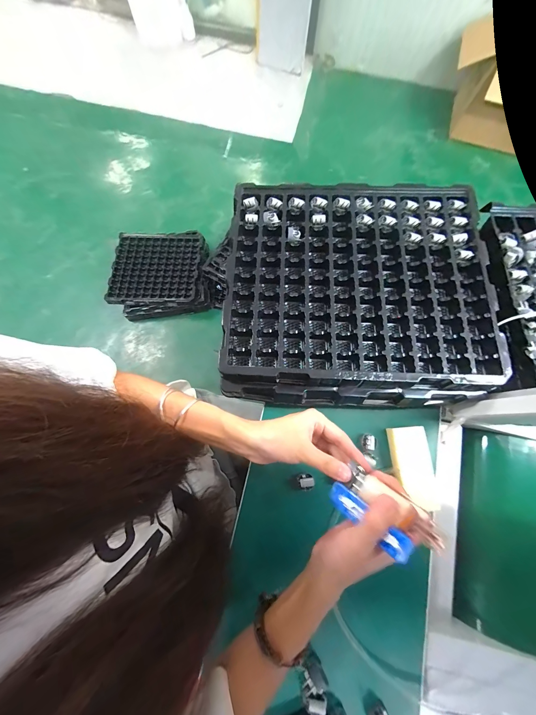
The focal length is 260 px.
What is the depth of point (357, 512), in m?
0.240
